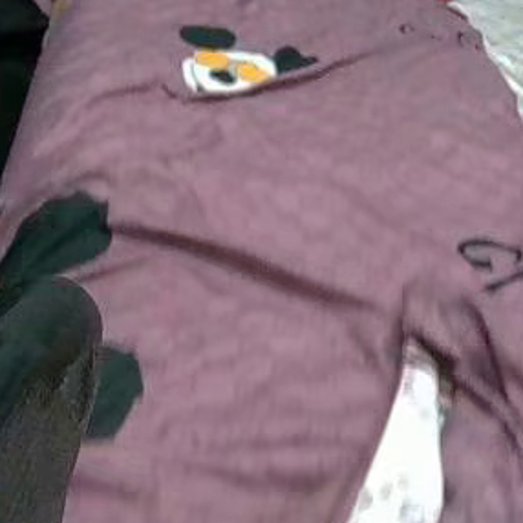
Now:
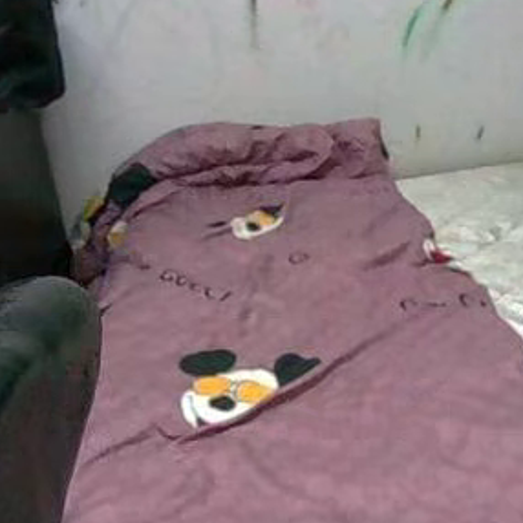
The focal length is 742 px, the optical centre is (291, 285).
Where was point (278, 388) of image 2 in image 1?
[277, 75]
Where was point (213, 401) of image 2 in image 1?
[213, 72]
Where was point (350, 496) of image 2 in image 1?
[347, 174]
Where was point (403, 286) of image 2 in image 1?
[403, 12]
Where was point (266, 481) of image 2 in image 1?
[270, 147]
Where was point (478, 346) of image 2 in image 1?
[470, 81]
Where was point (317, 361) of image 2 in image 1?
[315, 59]
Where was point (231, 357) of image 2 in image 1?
[231, 38]
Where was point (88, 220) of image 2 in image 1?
out of view
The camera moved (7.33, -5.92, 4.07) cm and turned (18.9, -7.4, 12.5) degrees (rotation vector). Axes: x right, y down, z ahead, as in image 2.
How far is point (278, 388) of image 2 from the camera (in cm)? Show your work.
Match in image 1: (277, 75)
Lens distortion: small
Corrected for the turn = (277, 75) rotated by (-18.9, 7.4, -12.5) degrees = (355, 321)
Disparity in x = 355 − 278 = 77 px
Pixels from centre = 355 − 291 = 64 px
Depth = (focal length × move right − pixels from centre × move ahead) / disparity = (742 × 7.33 − 64 × 4.07) / 77 = (5438.86 − 260.48) / 77 = 5178.38 / 77 = 67.3 cm
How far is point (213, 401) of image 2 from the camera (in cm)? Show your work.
Match in image 1: (213, 72)
Lens distortion: small
Corrected for the turn = (213, 72) rotated by (-18.9, 7.4, -12.5) degrees = (294, 332)
Disparity in x = 294 − 213 = 81 px
Pixels from centre = 294 − 291 = 3 px
Depth = (focal length × move right − pixels from centre × move ahead) / disparity = (742 × 7.33 − 3 × 4.07) / 81 = (5438.86 − 12.21) / 81 = 5426.65 / 81 = 67.0 cm
